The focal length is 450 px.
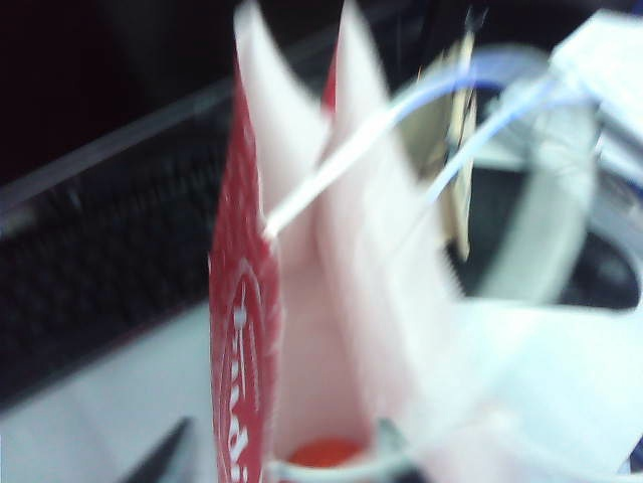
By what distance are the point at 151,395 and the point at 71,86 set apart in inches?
9.73

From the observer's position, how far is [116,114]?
0.32m

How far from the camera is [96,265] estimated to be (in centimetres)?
40.1

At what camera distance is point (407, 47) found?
1.790 feet

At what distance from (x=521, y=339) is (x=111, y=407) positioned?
1.285 ft

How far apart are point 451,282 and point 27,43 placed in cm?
41.6

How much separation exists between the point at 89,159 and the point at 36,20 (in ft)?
0.35

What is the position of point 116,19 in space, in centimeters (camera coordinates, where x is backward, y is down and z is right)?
(-27.6, -13.4, -12.9)

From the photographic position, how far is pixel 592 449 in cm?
42.0

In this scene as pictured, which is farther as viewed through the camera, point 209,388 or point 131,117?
point 209,388

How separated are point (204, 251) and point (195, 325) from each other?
69 millimetres

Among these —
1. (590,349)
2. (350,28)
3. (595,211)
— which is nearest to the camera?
(350,28)

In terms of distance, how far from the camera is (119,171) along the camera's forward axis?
17.85 inches

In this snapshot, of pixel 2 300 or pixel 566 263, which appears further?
pixel 566 263

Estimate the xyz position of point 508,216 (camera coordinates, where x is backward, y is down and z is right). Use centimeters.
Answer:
(-56.6, -3.2, 22.1)

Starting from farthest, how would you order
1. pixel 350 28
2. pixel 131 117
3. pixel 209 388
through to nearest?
pixel 209 388 > pixel 131 117 > pixel 350 28

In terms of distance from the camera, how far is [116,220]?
1.396 feet

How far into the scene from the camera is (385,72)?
1.768ft

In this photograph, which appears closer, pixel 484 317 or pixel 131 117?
pixel 131 117

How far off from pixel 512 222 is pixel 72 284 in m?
0.48

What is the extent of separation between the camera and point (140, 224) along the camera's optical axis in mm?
428

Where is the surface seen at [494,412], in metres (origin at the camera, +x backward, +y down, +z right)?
(-0.426, 0.157, 0.153)

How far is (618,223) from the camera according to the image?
0.59 m
